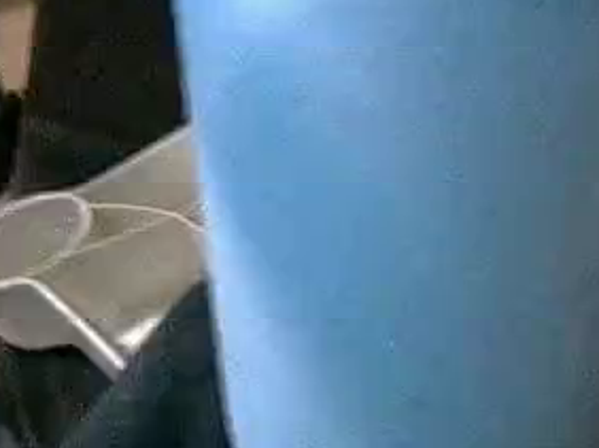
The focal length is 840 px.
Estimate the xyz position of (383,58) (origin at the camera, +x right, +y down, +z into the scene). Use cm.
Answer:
(0.5, -1.0, 5.1)

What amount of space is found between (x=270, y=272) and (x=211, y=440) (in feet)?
0.064

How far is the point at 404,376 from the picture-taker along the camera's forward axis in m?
0.060

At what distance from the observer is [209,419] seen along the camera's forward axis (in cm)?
7.5

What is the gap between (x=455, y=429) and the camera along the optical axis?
0.201 feet

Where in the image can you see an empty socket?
(24, 240)

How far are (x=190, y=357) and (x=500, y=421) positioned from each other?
0.032m

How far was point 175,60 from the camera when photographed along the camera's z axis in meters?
0.539

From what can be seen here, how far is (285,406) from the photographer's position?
67mm

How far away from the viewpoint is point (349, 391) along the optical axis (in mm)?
63

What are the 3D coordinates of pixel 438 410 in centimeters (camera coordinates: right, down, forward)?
(1.0, 1.4, 6.1)

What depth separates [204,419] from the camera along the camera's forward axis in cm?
7.5

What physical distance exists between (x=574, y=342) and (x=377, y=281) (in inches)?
0.59

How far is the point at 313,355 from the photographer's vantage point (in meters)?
0.063
